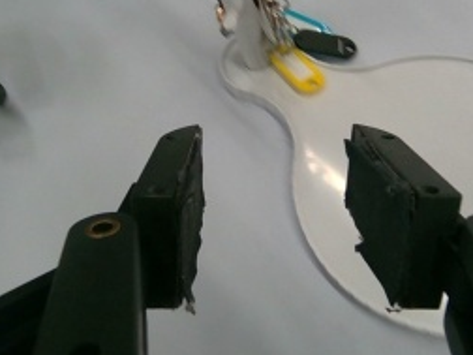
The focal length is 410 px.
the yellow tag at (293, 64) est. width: 2.3 cm
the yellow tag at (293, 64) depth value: 29.1 cm
